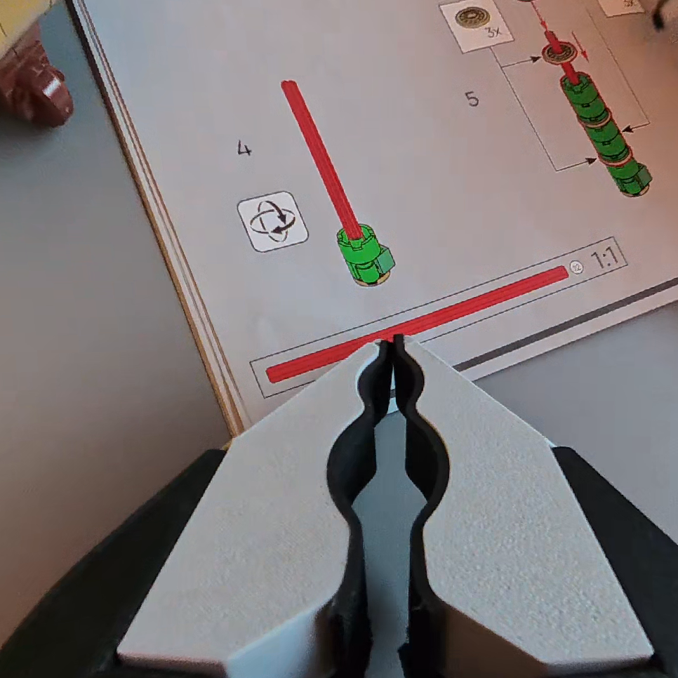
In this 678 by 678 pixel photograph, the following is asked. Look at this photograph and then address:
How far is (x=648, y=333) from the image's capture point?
0.563ft

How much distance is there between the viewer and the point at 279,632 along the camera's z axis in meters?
0.065

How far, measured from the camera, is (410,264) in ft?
0.547

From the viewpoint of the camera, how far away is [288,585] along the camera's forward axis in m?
0.071

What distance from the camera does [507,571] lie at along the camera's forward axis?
7.0 cm

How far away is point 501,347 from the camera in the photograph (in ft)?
0.531

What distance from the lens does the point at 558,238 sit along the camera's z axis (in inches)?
6.95

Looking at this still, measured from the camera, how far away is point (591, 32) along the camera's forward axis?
8.26 inches

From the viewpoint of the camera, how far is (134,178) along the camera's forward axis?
164mm
